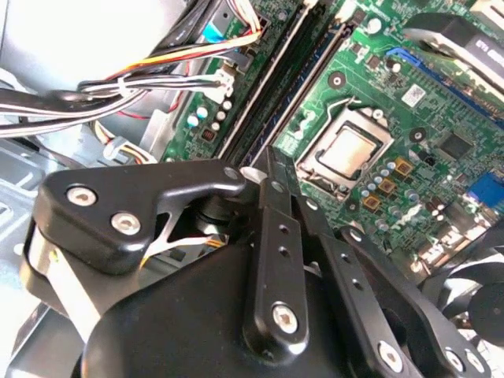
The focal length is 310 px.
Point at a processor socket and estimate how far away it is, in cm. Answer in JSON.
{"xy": [352, 141], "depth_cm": 22.9}
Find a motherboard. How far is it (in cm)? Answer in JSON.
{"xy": [379, 94], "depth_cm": 21.7}
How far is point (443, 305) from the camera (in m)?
0.223
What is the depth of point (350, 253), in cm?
9.9
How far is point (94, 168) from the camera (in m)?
0.085
